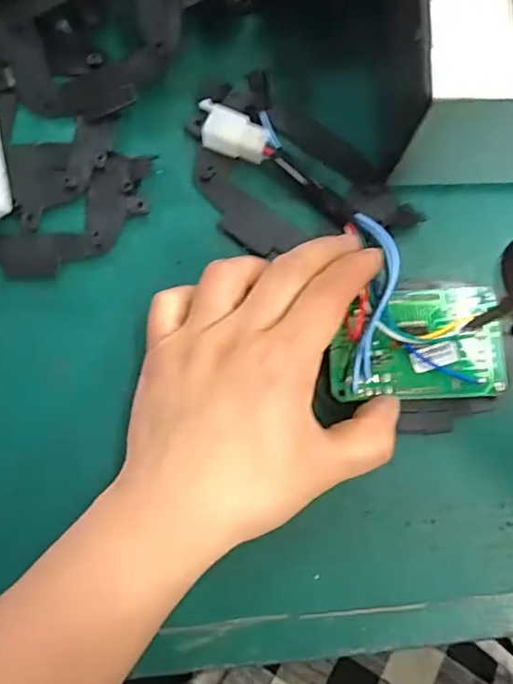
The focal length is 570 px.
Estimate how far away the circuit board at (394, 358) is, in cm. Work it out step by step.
Edge pixels: (328, 347), (504, 339)
Actual span ~ 7.8 cm
Span in pixels = sqrt((504 - 328)**2 + (347 - 339)**2) = 176 px
Depth = focal length * actual span / span in pixels = 570 * 7.8 / 176 = 25.3 cm
